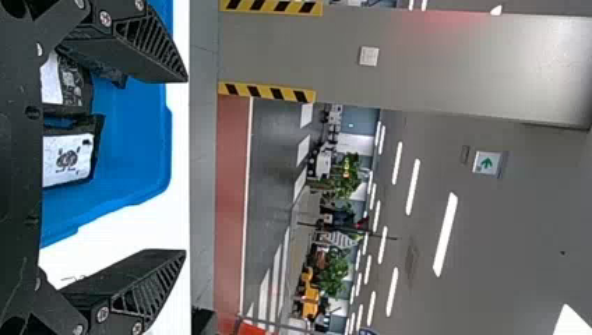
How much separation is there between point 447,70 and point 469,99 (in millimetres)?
261

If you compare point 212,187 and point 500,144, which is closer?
point 212,187

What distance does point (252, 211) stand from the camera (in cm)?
395.0

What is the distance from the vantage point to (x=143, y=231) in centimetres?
52.7

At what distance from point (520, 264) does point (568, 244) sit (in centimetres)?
59.7

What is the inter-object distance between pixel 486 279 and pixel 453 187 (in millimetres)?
1559

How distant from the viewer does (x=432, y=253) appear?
4.90 metres

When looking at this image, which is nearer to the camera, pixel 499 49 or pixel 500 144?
pixel 499 49

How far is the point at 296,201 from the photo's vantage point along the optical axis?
7771 mm

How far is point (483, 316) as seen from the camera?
3.12 metres

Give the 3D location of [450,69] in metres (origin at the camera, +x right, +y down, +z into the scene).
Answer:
(1.077, -0.683, 2.102)

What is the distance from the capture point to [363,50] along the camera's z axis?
218.0cm

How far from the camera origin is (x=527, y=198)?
261.5 centimetres

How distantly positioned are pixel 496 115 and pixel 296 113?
4600 millimetres

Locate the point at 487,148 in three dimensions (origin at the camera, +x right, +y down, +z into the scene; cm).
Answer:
(219.0, -20.3, 343.1)

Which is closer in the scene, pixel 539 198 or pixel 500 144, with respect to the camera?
pixel 539 198

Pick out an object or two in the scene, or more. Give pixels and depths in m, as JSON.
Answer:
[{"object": "packet", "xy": [69, 159], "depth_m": 0.322}]

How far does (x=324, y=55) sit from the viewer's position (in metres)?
2.24
